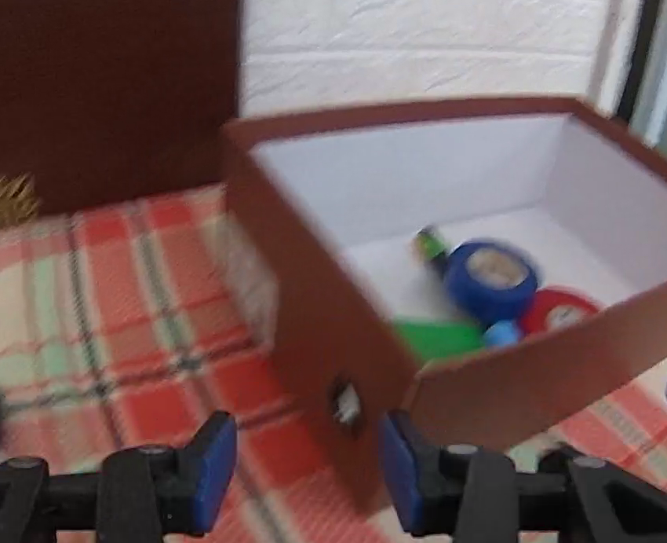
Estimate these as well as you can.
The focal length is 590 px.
farther one between the surface at (x=27, y=21) and the surface at (x=303, y=453)	The surface at (x=27, y=21)
estimated depth of the surface at (x=633, y=351)	29 cm
camera depth of the surface at (x=351, y=173)	36 cm
Euclidean the surface at (x=351, y=173)–the surface at (x=633, y=351)	20 cm
3D distance between the surface at (x=295, y=325) and the surface at (x=311, y=382)	3 cm
dist the surface at (x=288, y=452) to the surface at (x=27, y=21)	32 cm
the surface at (x=295, y=325) camera distance	27 cm
the surface at (x=311, y=382) depth (from camera)	26 cm
